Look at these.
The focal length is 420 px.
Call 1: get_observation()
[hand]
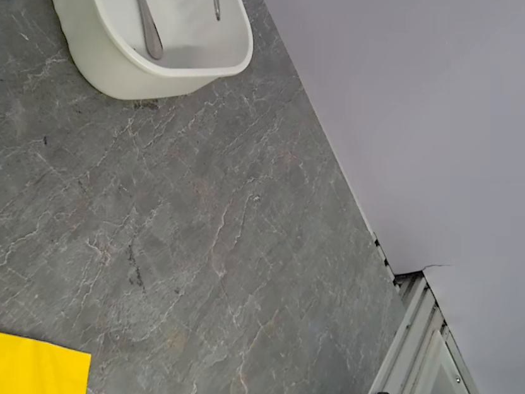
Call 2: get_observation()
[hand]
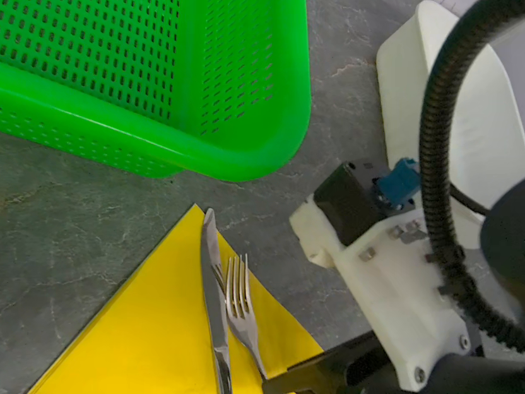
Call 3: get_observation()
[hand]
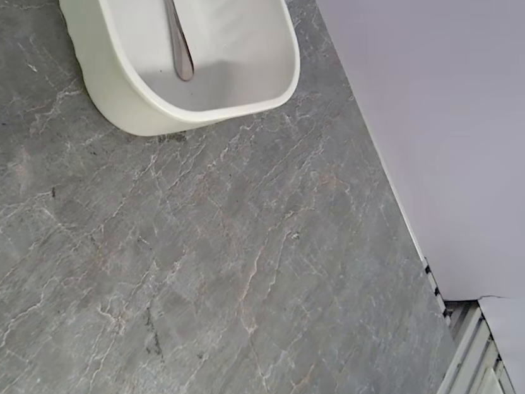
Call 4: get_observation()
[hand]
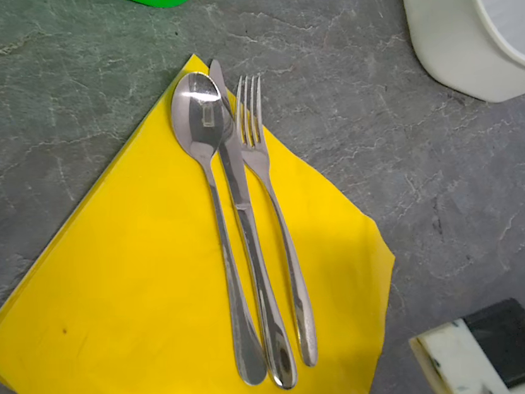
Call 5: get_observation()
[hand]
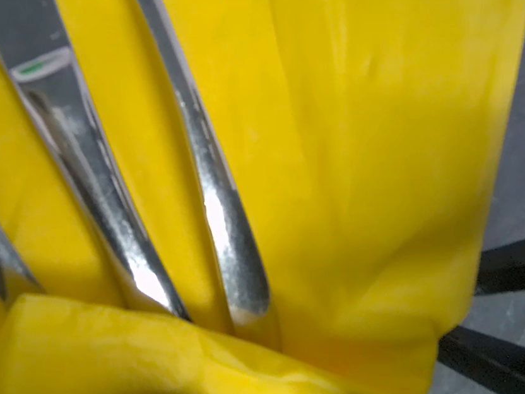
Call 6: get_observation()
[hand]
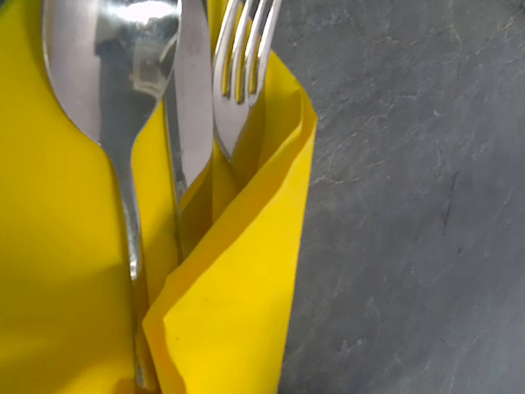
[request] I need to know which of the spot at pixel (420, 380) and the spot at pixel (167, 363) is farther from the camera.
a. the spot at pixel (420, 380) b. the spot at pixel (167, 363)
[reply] a
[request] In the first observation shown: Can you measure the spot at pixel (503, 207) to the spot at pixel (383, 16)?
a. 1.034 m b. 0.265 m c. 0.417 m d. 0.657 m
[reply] b
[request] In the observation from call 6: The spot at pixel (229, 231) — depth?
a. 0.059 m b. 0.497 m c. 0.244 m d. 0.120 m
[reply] d
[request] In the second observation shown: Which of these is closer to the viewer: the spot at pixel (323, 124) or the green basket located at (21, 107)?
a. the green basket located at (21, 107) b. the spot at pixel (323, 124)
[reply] a
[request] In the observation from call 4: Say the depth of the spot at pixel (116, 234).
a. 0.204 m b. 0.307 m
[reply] a
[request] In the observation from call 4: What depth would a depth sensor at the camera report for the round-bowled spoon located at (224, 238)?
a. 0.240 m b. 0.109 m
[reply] a
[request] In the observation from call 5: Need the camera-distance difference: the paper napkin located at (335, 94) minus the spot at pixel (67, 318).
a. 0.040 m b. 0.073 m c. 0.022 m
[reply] a
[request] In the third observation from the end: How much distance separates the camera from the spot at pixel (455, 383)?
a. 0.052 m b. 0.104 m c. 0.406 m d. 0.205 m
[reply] d
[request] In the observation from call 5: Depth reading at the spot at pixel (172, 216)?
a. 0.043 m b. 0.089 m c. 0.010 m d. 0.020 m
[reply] b
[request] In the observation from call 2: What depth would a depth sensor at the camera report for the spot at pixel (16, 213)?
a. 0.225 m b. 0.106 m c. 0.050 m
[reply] a
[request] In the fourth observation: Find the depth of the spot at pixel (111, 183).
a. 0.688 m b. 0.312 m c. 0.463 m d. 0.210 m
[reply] d
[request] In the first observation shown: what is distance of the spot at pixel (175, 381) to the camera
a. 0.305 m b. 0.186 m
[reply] a
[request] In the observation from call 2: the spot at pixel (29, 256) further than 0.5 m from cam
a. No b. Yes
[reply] a
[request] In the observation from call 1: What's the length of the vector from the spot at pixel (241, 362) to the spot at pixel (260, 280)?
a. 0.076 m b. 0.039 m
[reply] a
